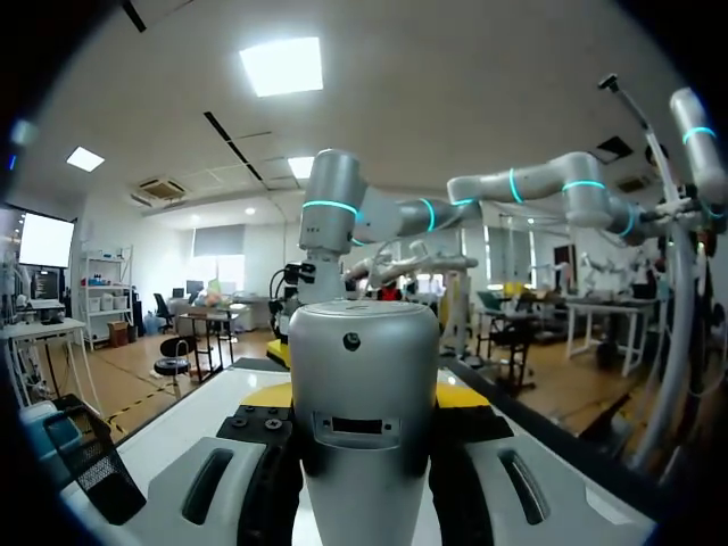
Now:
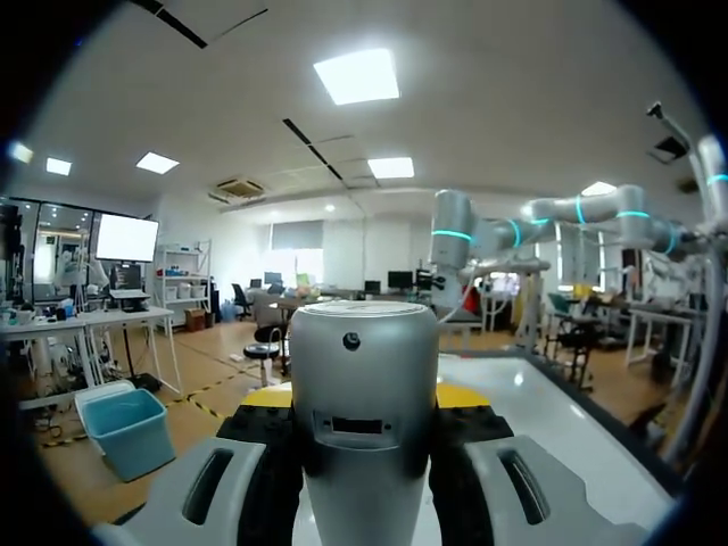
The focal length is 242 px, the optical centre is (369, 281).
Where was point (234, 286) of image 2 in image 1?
[156, 296]
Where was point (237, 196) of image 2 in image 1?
[159, 198]
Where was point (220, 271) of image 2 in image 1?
[142, 280]
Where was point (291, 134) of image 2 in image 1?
[212, 129]
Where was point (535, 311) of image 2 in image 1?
[463, 310]
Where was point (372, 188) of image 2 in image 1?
[292, 189]
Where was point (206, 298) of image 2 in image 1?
[129, 310]
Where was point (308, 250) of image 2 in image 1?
[230, 257]
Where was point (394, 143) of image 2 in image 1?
[314, 140]
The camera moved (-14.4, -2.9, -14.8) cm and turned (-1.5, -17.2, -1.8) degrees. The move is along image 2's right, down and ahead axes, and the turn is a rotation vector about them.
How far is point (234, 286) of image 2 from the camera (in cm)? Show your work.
Same point in image 1: (156, 296)
Lens distortion: too large to triangulate
Estimated depth ≈ 470.6 cm
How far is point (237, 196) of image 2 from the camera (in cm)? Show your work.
Same point in image 1: (159, 198)
Lens distortion: too large to triangulate
Estimated depth ≈ 394.2 cm
